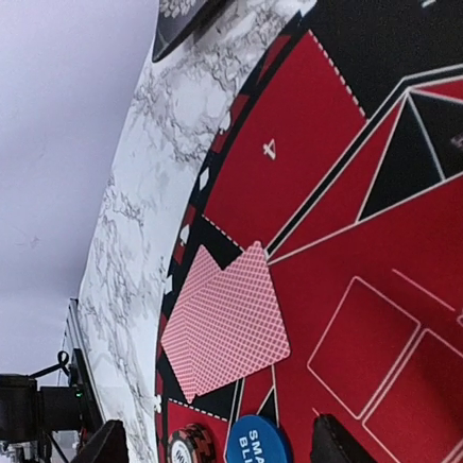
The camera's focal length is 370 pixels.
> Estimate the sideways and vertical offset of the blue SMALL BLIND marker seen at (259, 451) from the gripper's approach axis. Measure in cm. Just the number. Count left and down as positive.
(-2, 7)
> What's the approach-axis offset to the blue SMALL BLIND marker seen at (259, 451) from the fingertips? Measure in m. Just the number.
0.04
